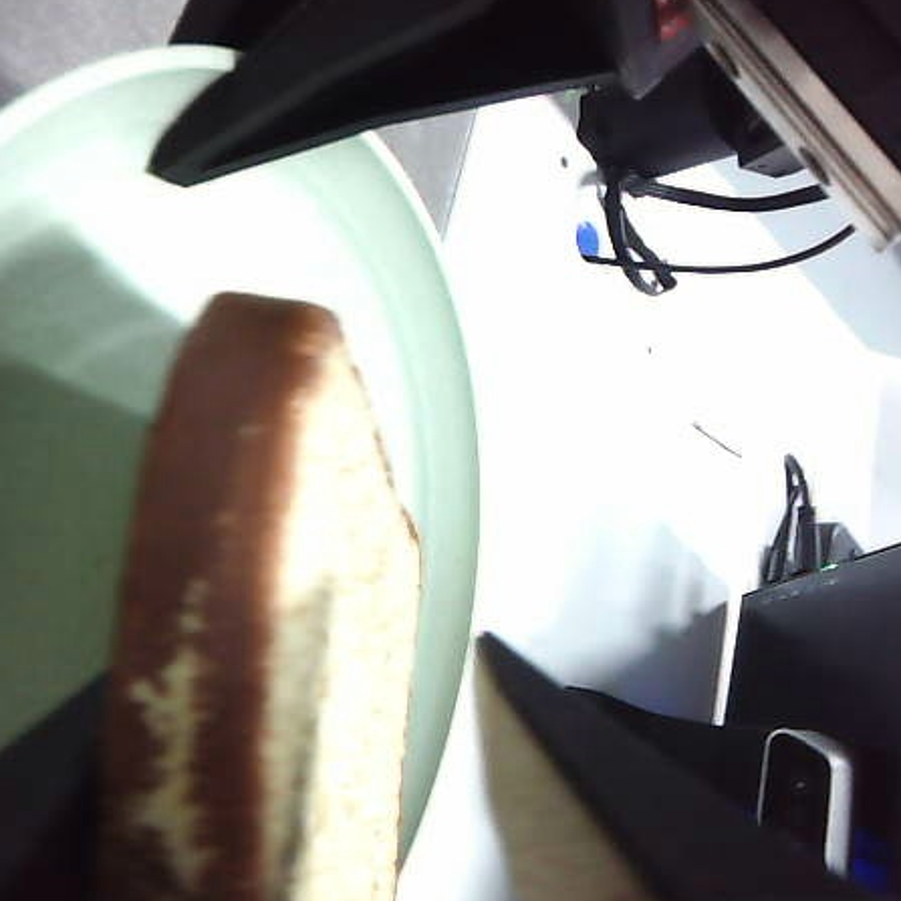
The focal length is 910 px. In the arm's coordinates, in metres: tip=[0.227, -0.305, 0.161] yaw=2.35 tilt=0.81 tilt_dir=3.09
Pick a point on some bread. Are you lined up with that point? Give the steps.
Bread: at (263, 646)
Spot straight below the gripper: (328, 660)
Gap right in the picture ≈ -0.033 m
Gap up in the picture ≈ 0.006 m
Picture right, in the arm's axes = (cos(yaw), sin(yaw)) = (cos(2.35), sin(2.35)) = (-0.703, 0.711)
Picture up, in the arm's axes = (-sin(yaw), cos(yaw)) = (-0.711, -0.703)
Move = gap right × picture right + gap up × picture up = -0.033 × (-0.703, 0.711) + 0.006 × (-0.711, -0.703) = (0.019, -0.028) m
Goal = tip + move = (0.227, -0.305) + (0.019, -0.028) = (0.246, -0.333) m
Distance to move = √(0.019² + (-0.028)²) = 0.034 m
Lined up (within 0.02 m)? 0.034 ≥ 0.02, so no
